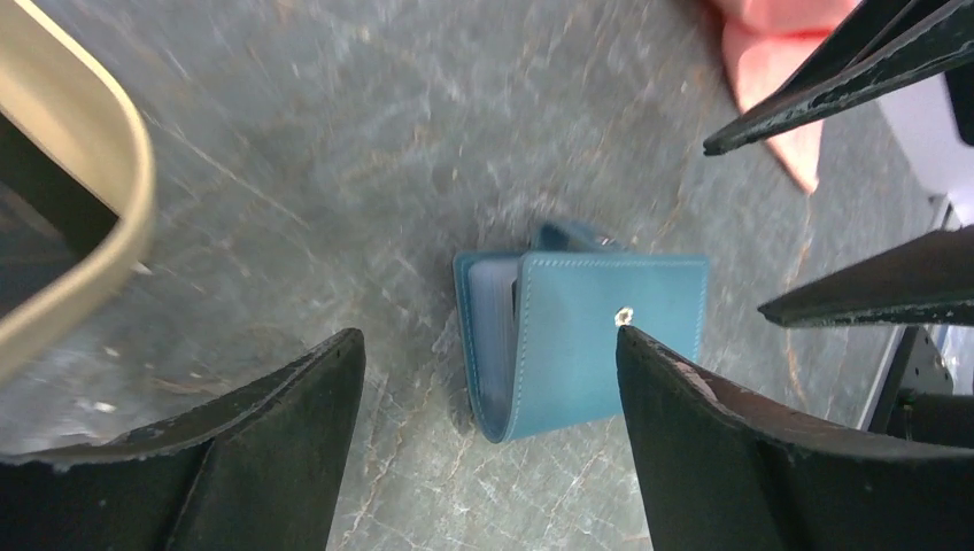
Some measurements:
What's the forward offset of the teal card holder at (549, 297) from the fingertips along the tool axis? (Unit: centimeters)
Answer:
About 2.8 centimetres
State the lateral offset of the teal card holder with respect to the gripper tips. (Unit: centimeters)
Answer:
Right: 2.2 centimetres
